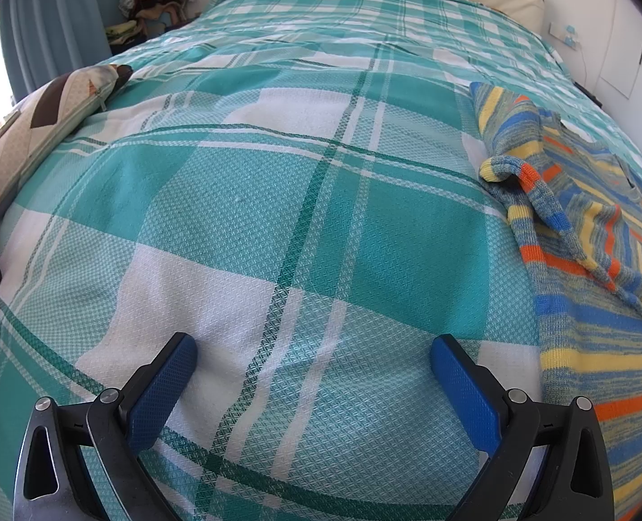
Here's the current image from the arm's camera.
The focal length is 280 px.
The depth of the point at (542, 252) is 4.2 inches.
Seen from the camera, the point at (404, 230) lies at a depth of 4.4 inches.
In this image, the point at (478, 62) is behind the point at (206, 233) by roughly 10.3 inches.
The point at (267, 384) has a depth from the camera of 3.0 inches.
